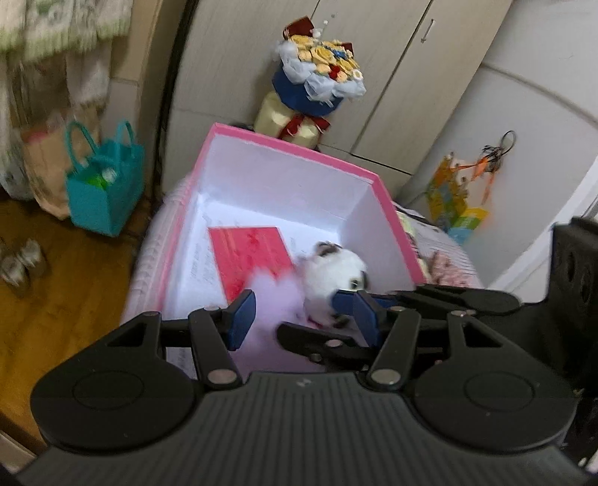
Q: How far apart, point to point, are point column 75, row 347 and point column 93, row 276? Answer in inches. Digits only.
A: 11.2
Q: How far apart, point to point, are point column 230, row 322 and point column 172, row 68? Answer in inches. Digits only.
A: 39.2
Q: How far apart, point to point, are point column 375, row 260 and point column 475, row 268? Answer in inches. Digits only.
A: 28.0
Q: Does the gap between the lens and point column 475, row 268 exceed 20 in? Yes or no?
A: Yes
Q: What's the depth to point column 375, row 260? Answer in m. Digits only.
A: 0.303
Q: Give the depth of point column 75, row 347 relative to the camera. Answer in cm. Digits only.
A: 60.2
